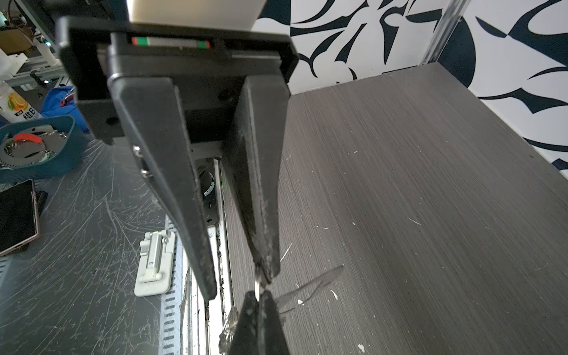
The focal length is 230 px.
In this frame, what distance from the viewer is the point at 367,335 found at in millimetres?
379

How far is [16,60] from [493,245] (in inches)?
62.39

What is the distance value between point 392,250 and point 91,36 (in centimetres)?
49.4

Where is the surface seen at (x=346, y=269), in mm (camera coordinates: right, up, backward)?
(110, -156, -429)

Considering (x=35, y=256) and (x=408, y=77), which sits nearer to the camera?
(x=35, y=256)

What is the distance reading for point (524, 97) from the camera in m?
0.605

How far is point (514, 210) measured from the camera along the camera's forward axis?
498 mm

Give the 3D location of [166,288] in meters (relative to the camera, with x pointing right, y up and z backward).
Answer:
(-0.213, -0.186, -0.386)

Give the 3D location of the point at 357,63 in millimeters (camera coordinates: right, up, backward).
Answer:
(233, 347, -755)

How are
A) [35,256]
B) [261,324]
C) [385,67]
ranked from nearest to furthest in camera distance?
[261,324] → [35,256] → [385,67]

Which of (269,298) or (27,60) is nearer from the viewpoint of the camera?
(269,298)

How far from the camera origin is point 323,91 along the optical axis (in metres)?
0.692

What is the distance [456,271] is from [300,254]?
0.885 ft

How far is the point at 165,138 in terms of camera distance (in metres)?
0.078

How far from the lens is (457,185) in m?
0.526

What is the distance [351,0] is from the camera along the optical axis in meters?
0.601

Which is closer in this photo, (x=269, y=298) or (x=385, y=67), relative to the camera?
(x=269, y=298)

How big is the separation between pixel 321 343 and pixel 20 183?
0.784 meters

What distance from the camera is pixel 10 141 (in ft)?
1.732

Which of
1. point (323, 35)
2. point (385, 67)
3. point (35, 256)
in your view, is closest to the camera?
point (35, 256)

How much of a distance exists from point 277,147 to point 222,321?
0.383 metres

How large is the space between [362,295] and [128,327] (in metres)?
0.406

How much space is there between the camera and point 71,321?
364mm
